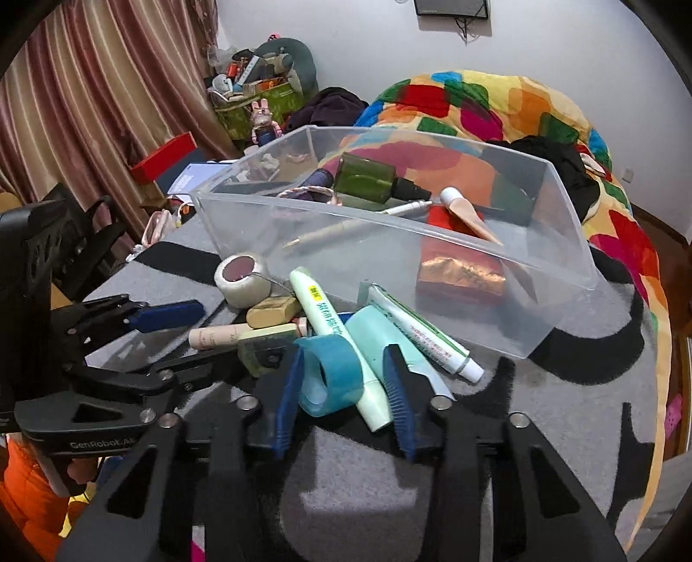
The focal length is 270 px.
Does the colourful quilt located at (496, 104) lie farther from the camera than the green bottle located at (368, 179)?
yes

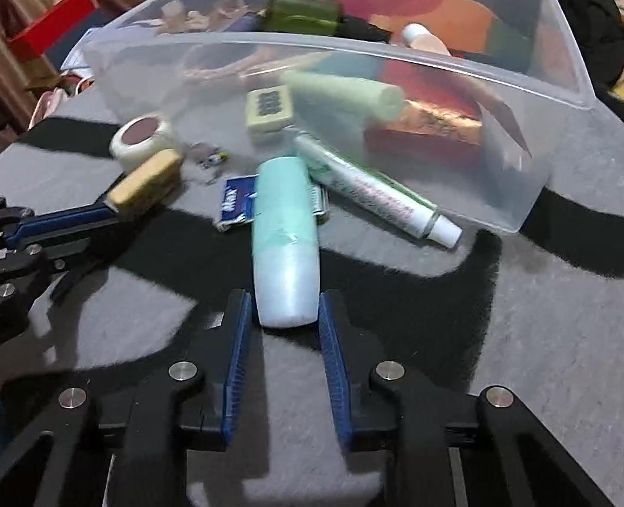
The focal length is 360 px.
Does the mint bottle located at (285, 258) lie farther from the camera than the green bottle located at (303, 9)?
no

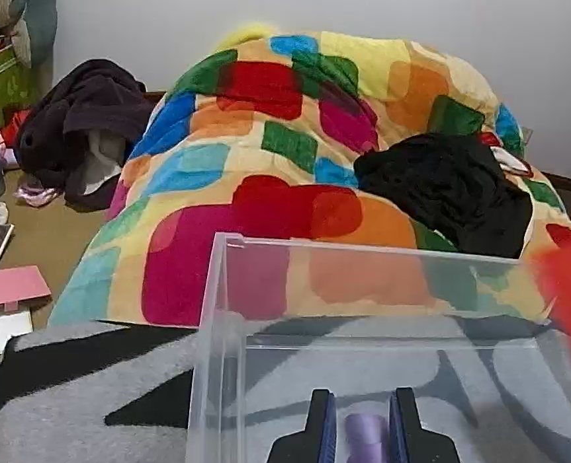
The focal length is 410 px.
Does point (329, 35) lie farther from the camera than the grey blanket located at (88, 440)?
yes

